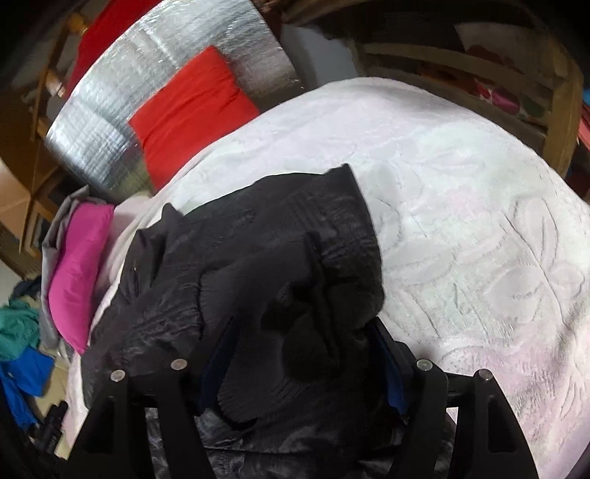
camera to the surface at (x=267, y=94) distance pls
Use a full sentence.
The surface at (x=267, y=94) is at a depth of 63 centimetres.

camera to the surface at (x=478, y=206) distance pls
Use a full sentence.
The surface at (x=478, y=206) is at a depth of 13 centimetres.

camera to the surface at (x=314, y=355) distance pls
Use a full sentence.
The surface at (x=314, y=355) is at a depth of 9 centimetres.

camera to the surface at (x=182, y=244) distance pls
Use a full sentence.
The surface at (x=182, y=244) is at a depth of 23 centimetres.

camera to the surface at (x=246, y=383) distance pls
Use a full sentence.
The surface at (x=246, y=383) is at a depth of 10 centimetres.

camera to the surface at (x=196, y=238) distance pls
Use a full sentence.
The surface at (x=196, y=238) is at a depth of 22 centimetres.

